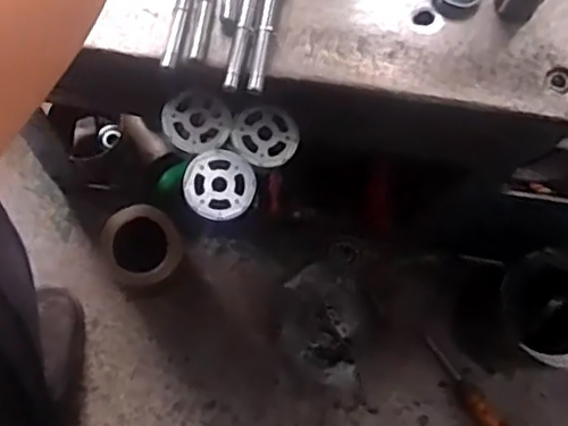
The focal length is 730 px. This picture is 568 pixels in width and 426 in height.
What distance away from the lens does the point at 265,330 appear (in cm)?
89.2

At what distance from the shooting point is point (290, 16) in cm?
52.8

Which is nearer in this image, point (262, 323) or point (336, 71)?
point (336, 71)

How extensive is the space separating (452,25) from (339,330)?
0.449 m

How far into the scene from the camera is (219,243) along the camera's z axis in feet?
3.106

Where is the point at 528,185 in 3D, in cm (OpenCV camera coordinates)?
(22.5, -2.8, 72.1)

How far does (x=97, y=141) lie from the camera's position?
0.923 metres

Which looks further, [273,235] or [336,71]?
[273,235]

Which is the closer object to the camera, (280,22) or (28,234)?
(280,22)

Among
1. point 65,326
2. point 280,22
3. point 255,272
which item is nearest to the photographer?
point 280,22

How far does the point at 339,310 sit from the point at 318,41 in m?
0.457

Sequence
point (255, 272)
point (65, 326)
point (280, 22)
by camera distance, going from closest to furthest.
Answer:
point (280, 22), point (65, 326), point (255, 272)

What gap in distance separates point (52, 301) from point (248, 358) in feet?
0.787

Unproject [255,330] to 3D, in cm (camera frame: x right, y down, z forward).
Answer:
(-3.8, 13.8, 89.0)

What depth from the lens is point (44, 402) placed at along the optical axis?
20.59 inches

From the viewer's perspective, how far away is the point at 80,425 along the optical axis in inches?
33.77

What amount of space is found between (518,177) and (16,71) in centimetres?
56.7

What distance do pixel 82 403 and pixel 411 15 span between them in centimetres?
58.8

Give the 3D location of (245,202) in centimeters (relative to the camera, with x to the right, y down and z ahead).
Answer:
(-2.9, -0.8, 53.8)

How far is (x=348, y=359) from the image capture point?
87.0cm

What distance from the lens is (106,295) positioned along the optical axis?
90.2 centimetres

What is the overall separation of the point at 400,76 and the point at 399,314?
0.443m

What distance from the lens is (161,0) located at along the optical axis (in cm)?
52.3
